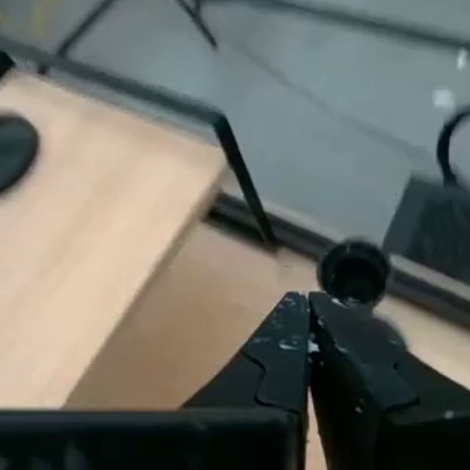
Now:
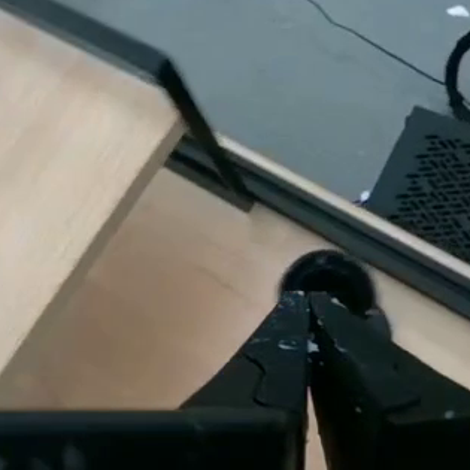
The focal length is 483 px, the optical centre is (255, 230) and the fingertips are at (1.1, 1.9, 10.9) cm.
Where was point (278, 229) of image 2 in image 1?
[300, 268]
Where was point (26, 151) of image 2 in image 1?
[104, 196]
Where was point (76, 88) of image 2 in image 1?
[144, 148]
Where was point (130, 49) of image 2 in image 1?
[193, 111]
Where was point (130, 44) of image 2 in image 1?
[193, 107]
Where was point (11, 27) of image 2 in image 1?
[93, 107]
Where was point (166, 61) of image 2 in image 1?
[221, 117]
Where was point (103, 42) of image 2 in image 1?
[172, 108]
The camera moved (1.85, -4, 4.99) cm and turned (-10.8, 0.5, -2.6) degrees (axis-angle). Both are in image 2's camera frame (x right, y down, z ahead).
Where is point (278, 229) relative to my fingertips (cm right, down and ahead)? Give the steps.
Match in image 1: (300, 268)
Lens distortion: small
Corrected for the turn = (300, 268) rotated by (10.8, -0.5, 2.6) degrees = (296, 179)
Disparity in y = 179 - 229 = -50 px
Pixels from centre = 179 - 230 = -51 px
Depth = (focal length * move down - pixels from centre * move ahead) / disparity = (483 * (-4) - (-51) * 4.99) / (-50) = (-1932 - (-254.49)) / (-50) = -1677.51 / (-50) = 33.6 cm
Right of the camera = (x - centre x) * depth / focal length = (278 - 255) * 33.6 / 483 = 1.6 cm
Down from the camera = (y - centre y) * depth / focal length = (229 - 230) * 33.6 / 483 = -0.1 cm
Offset = (right, down, depth) - fingertips = (1.6, -0.1, 33.6) - (1.1, 1.9, 10.9) = (0.5, -2.0, 22.7) cm
Between the fingers? no
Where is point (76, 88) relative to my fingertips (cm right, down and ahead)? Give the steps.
Match in image 1: (144, 148)
Lens distortion: small
Corrected for the turn = (144, 148) rotated by (10.8, -0.5, 2.6) degrees = (140, 44)
Disparity in x = 140 - 76 = 64 px
Pixels from centre = 140 - 255 = -115 px
Depth = (focal length * move right - pixels from centre * move ahead) / disparity = (483 * 1.85 - (-115) * 4.99) / 64 = (893.55 - (-573.85)) / 64 = 1467.4 / 64 = 22.9 cm
Right of the camera = (x - centre x) * depth / focal length = (76 - 255) * 22.9 / 483 = -8.5 cm
Down from the camera = (y - centre y) * depth / focal length = (88 - 230) * 22.9 / 483 = -6.7 cm
Offset = (right, down, depth) - fingertips = (-8.5, -6.7, 22.9) - (1.1, 1.9, 10.9) = (-9.6, -8.6, 12.0) cm
Between the fingers? no
